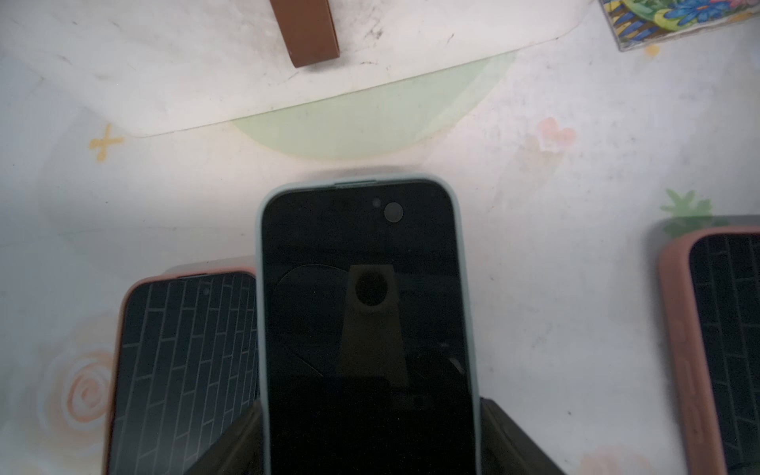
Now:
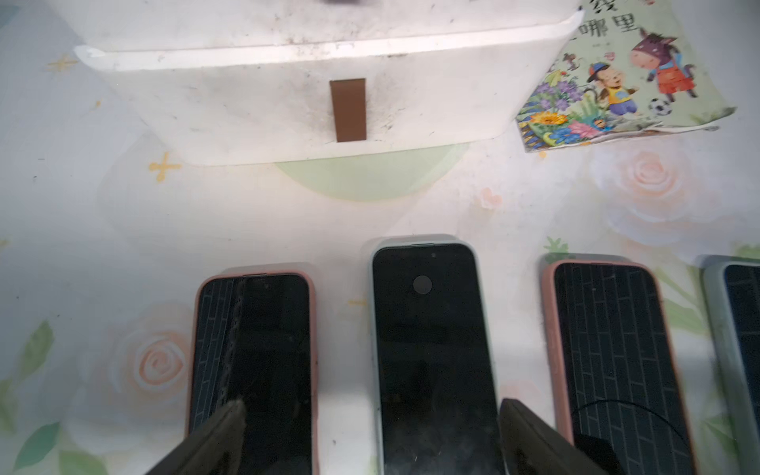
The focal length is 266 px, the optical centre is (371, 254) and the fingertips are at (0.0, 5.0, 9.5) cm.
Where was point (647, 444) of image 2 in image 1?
out of view
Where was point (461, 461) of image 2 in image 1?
out of view
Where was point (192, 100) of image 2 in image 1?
[66, 22]
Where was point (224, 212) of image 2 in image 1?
[168, 193]
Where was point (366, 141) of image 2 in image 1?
[348, 67]
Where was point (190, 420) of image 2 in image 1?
[108, 461]
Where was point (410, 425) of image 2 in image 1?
out of view
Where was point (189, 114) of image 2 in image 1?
[81, 51]
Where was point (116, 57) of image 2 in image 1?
out of view
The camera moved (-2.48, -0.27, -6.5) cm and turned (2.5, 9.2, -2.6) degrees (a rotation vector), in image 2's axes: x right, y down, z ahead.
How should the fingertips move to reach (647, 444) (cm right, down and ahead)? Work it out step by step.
In image 1: out of view, so can't triangulate
Estimated depth ≈ 15.7 cm
Right of the camera ≈ 16.5 cm
Down from the camera ≈ 10.5 cm
From the fingertips = (right, down, depth) − fingertips = (16.5, 10.5, 15.7) − (0.0, 5.0, 9.5) = (16.5, 5.5, 6.2) cm
Between the fingers? no
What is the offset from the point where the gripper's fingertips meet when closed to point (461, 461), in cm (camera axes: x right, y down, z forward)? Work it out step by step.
In image 1: out of view, so can't triangulate
Estimated depth ≈ 15.2 cm
Right of the camera ≈ 5.2 cm
Down from the camera ≈ 11.1 cm
From the fingertips = (right, down, depth) − fingertips = (5.2, 11.1, 15.2) − (0.0, 5.0, 9.5) = (5.2, 6.1, 5.7) cm
Between the fingers? no
